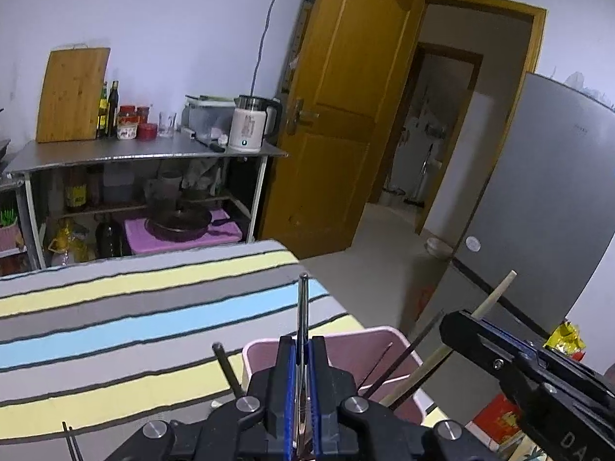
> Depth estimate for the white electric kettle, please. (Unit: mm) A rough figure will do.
1102
